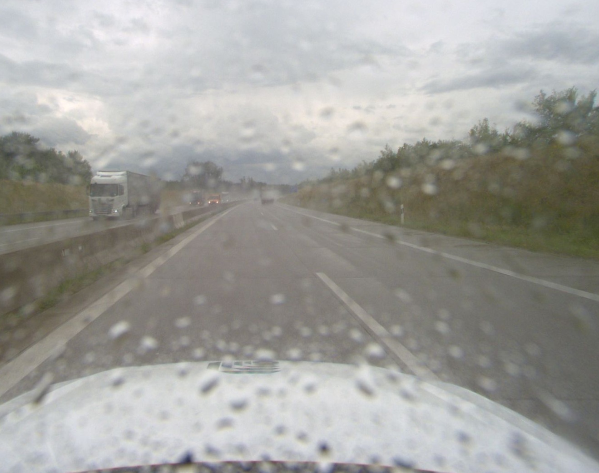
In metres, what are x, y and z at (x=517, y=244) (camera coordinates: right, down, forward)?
(6.37, 0.17, 14.40)

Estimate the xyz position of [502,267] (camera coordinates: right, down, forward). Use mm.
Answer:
(4039, 564, 9850)

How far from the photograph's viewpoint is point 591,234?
16.5m

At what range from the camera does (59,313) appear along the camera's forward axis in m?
7.43

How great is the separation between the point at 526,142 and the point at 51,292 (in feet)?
105

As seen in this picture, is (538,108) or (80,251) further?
(538,108)

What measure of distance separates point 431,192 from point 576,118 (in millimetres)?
10135

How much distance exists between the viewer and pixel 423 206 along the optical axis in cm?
3235

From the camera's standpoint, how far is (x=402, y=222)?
2421cm

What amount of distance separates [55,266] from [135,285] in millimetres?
1613

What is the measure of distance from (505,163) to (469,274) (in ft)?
76.5

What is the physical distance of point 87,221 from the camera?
7.64m

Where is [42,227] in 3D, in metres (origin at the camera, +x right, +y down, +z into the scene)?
(-4.62, -0.14, 7.30)

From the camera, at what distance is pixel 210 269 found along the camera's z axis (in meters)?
8.98

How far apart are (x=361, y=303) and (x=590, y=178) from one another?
60.3ft

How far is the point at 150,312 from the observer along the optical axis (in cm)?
565

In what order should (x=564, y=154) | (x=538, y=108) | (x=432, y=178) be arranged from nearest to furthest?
(x=564, y=154) < (x=538, y=108) < (x=432, y=178)

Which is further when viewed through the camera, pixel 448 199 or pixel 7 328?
pixel 448 199

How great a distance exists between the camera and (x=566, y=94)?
28.1 metres

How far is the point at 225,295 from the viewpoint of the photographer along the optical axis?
21.6 ft

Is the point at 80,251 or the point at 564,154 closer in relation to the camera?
the point at 80,251

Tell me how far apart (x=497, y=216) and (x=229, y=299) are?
1894 centimetres

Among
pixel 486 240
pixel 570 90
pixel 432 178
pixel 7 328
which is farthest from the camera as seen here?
pixel 432 178
